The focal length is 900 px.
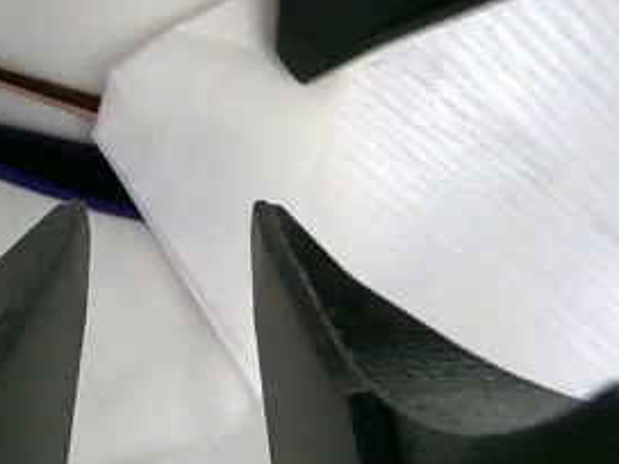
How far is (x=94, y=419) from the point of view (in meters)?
0.256

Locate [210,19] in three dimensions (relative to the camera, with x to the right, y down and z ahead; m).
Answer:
(-0.025, -0.051, 0.209)

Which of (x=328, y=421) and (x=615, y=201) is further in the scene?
(x=615, y=201)

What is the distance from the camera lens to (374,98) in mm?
226

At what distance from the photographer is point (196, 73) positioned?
21.5 centimetres

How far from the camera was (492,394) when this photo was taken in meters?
0.078

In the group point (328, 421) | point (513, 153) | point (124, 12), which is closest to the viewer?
point (328, 421)

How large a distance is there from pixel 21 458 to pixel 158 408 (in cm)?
16.6

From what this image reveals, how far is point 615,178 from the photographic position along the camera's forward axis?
24.5 cm

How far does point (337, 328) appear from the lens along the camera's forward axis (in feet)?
0.308

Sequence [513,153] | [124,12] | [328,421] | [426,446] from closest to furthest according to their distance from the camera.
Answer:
[426,446] < [328,421] < [124,12] < [513,153]

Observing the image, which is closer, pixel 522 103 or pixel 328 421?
pixel 328 421

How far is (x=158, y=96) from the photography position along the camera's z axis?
0.217 metres

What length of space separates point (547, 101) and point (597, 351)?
2.94 inches

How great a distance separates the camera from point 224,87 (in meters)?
0.218

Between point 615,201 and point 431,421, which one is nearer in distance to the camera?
point 431,421

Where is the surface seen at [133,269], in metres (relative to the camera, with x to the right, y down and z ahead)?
(-0.048, 0.010, 0.237)

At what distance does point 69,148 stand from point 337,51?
0.072 meters

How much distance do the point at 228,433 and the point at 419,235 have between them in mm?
79

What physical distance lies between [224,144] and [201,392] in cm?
7.4

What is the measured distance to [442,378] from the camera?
8.2 cm

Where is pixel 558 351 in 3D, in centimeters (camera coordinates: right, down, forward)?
(6.6, 3.2, 26.4)
